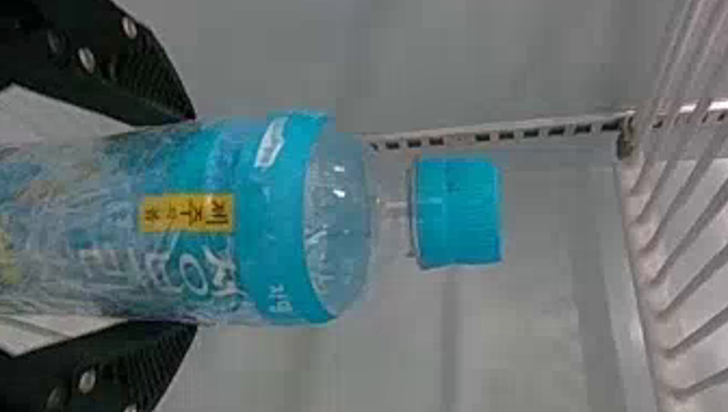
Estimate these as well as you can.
- what is distance of point (89, 27) to the camera
A. 0.043 meters
B. 0.116 meters
C. 0.071 meters
- B.
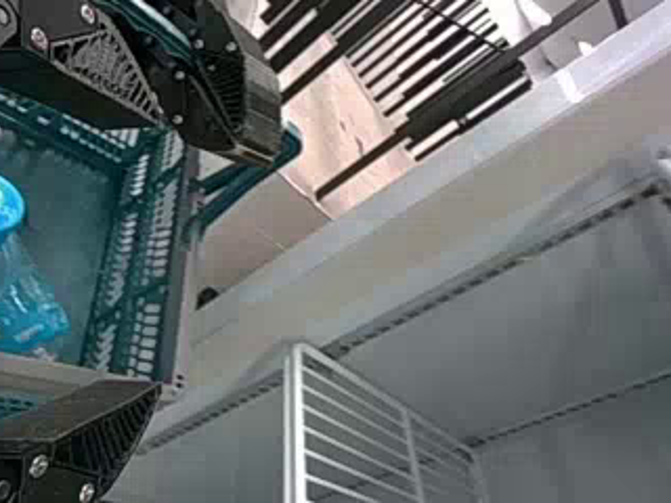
- what is distance of point (445, 372) to the camera
A. 0.445 meters
B. 0.206 meters
C. 0.957 meters
- A.
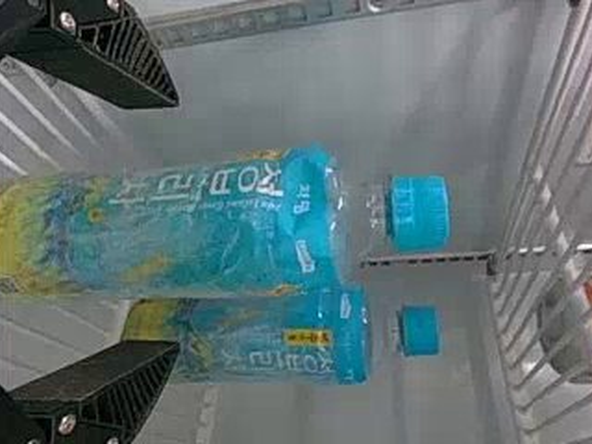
- what is distance of point (143, 259) to the camera
A. 0.094 meters
B. 0.164 meters
- B.
